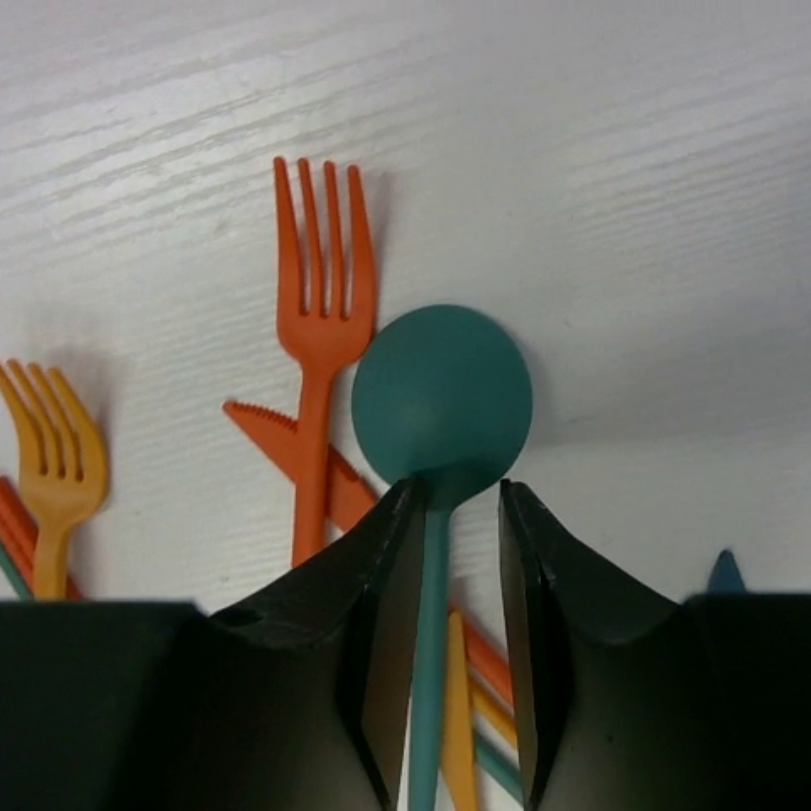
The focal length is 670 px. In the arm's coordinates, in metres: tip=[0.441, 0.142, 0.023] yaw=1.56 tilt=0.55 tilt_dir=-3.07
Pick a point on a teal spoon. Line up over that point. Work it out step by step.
Teal spoon: at (443, 387)
Where the gripper would land: (461, 479)
Offset right in the picture ~ -0.003 m
Offset up in the picture ~ 0.022 m
Picture right, in the arm's axes = (cos(yaw), sin(yaw)) = (cos(1.56), sin(1.56)) = (0.011, 1.000)
Picture up, in the arm's axes = (-sin(yaw), cos(yaw)) = (-1.000, 0.011)
Move = offset right * picture right + offset up * picture up = -0.003 * (0.011, 1.000) + 0.022 * (-1.000, 0.011) = (-0.022, -0.003) m
Goal = tip + move = (0.441, 0.142) + (-0.022, -0.003) = (0.419, 0.139) m
Distance to move = sqrt((-0.022)**2 + (-0.003)**2) = 0.022 m
Lined up before moving (within 0.02 m)? 0.022 >= 0.02, so no
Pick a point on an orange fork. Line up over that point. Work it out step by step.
Orange fork: at (323, 328)
Where the gripper would land: (461, 479)
Offset right in the picture ~ -0.031 m
Offset up in the picture ~ 0.035 m
Picture right, in the arm's axes = (cos(yaw), sin(yaw)) = (cos(1.56), sin(1.56)) = (0.011, 1.000)
Picture up, in the arm's axes = (-sin(yaw), cos(yaw)) = (-1.000, 0.011)
Move = offset right * picture right + offset up * picture up = -0.031 * (0.011, 1.000) + 0.035 * (-1.000, 0.011) = (-0.035, -0.031) m
Goal = tip + move = (0.441, 0.142) + (-0.035, -0.031) = (0.406, 0.111) m
Distance to move = sqrt((-0.035)**2 + (-0.031)**2) = 0.047 m
Lined up before moving (within 0.02 m)? 0.047 >= 0.02, so no
